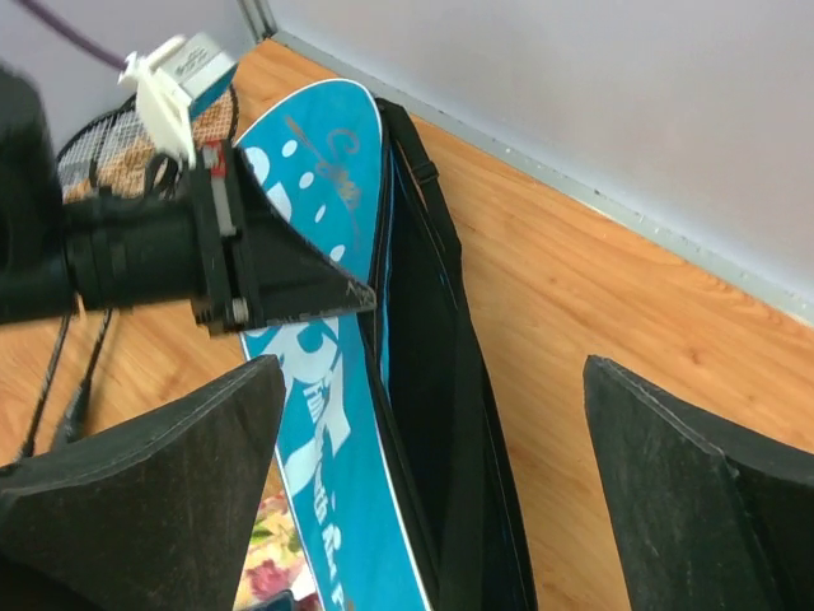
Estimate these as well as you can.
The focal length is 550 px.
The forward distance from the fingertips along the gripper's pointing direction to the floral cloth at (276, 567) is four centimetres.
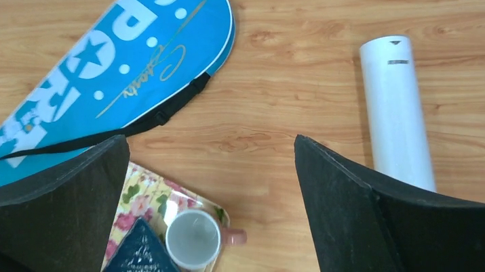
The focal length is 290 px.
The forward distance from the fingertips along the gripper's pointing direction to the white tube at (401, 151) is eleven centimetres.
